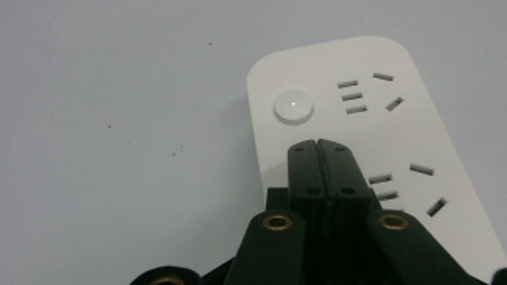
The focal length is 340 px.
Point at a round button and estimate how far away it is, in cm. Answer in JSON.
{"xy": [293, 106], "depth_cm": 12.7}
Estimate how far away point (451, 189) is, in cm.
10.9
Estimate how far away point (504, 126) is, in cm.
15.8
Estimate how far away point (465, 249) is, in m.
0.102
